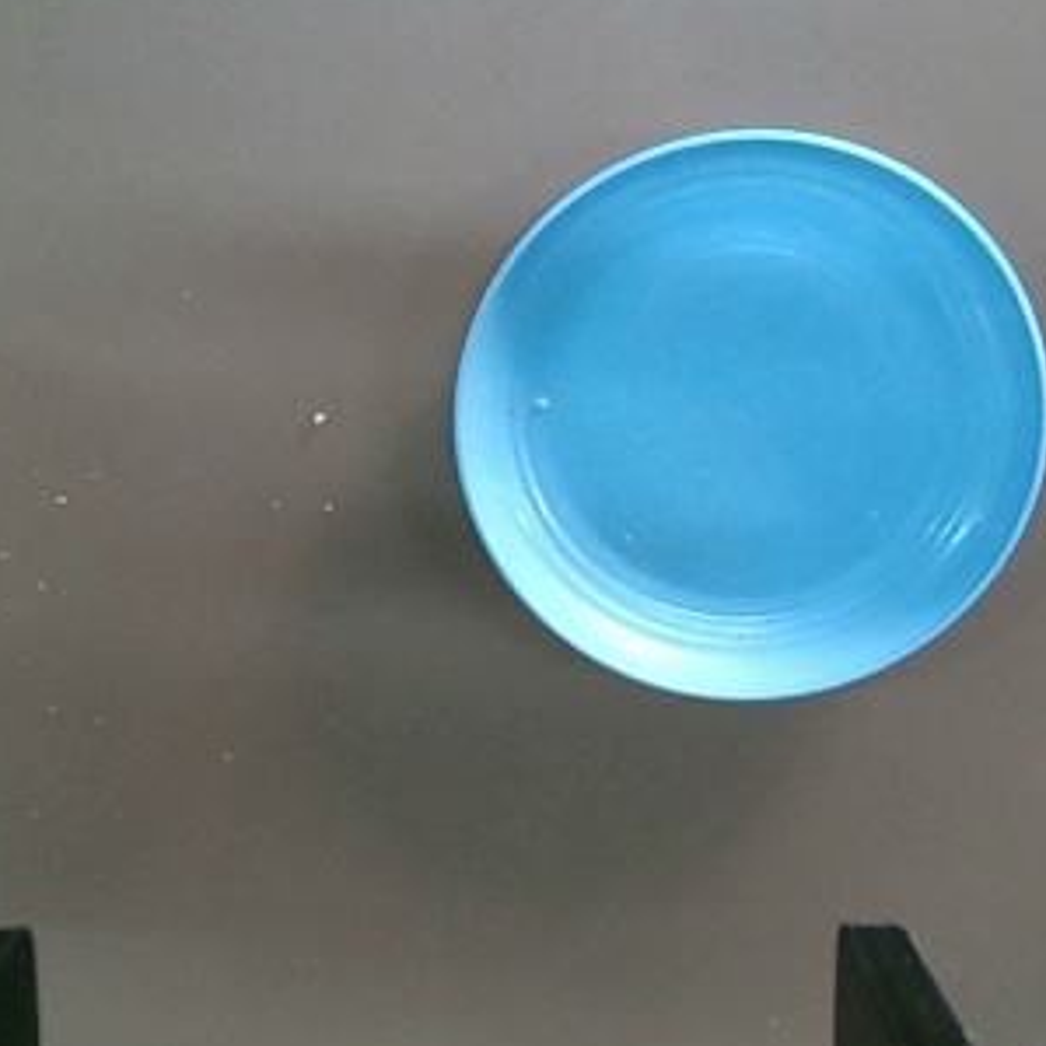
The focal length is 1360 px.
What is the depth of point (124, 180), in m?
0.469
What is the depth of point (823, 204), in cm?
44.6
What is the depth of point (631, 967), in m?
0.545
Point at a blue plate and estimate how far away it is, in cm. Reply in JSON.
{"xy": [750, 407], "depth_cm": 47.3}
